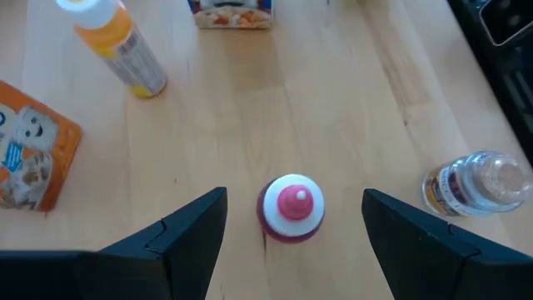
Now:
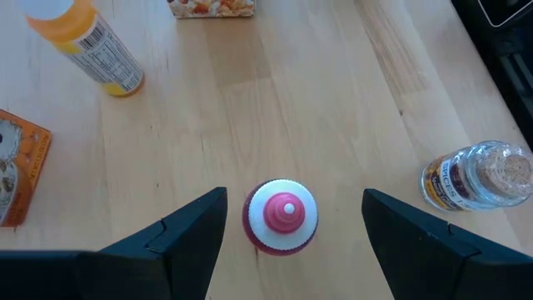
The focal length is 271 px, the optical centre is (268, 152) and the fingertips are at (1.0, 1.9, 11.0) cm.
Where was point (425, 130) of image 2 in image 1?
[428, 140]
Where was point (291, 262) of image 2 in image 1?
[296, 256]
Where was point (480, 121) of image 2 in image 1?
[481, 134]
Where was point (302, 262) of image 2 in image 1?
[307, 257]
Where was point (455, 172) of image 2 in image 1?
[453, 179]
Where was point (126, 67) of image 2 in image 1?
[153, 72]
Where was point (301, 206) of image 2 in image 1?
[310, 196]
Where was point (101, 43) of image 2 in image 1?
[134, 50]
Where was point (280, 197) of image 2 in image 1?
[293, 187]
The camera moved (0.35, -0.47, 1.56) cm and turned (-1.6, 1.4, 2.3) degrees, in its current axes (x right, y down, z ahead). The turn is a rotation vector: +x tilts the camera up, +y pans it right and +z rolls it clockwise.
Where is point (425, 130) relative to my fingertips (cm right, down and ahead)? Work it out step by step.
Match in image 1: (428, 140)
Lens distortion: small
Corrected for the turn = (428, 140) rotated by (1.6, -1.4, -2.3) degrees = (419, 126)
Disparity in x = 419 - 425 = -6 px, too small to triangulate
Depth by eye ≈ 21.7 cm
Right of the camera = (x - centre x) * depth / focal length = (425 - 268) * 21.7 / 271 = 12.6 cm
Down from the camera = (y - centre y) * depth / focal length = (130 - 152) * 21.7 / 271 = -1.8 cm
From the fingertips = (right, down, depth) - fingertips = (12.6, -1.8, 21.7) - (1.0, 1.9, 11.0) = (11.6, -3.7, 10.7) cm
Is that point where the fingertips would close? no
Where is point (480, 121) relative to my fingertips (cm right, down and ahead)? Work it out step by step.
Match in image 1: (481, 134)
Lens distortion: small
Corrected for the turn = (481, 134) rotated by (1.6, -1.4, -2.3) degrees = (470, 119)
Disparity in x = 470 - 480 = -10 px
Pixels from centre = 470 - 268 = 202 px
Depth = (focal length * move right - pixels from centre * move ahead) / disparity = (271 * 0.35 - 202 * 1.56) / (-10) = (94.85 - 315.12) / (-10) = -220.27 / (-10) = 22.0 cm
Right of the camera ≈ 17.5 cm
Down from the camera ≈ -2.6 cm
From the fingertips = (right, down, depth) - fingertips = (17.5, -2.6, 22.0) - (1.0, 1.9, 11.0) = (16.5, -4.5, 11.0) cm
Is that point where the fingertips would close? no
